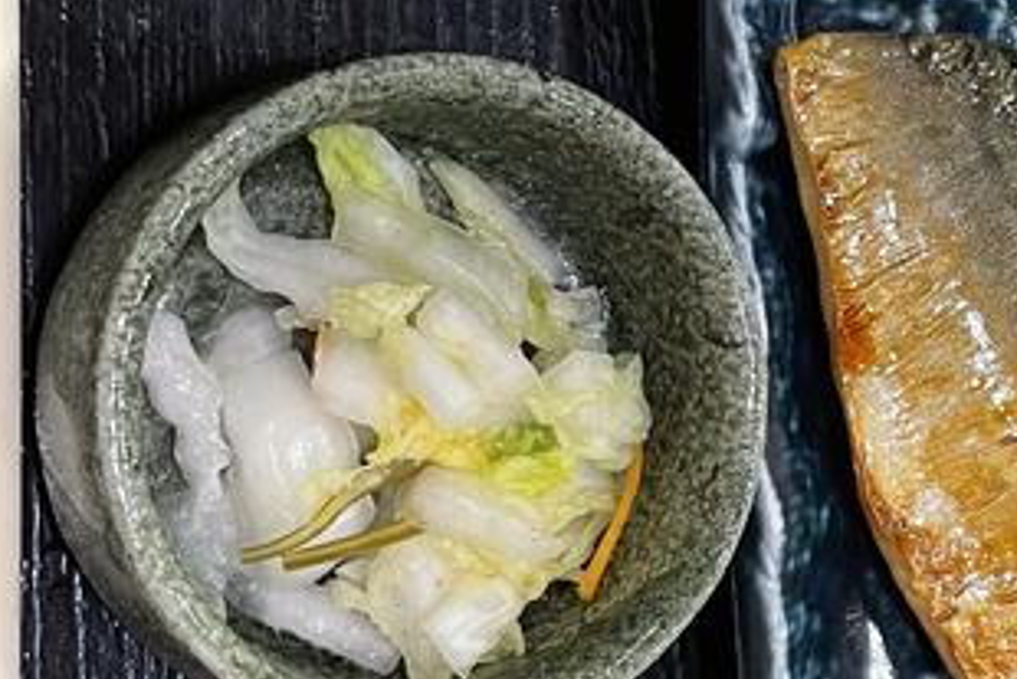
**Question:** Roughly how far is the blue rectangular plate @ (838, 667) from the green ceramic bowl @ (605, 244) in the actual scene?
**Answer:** 4.8 centimeters

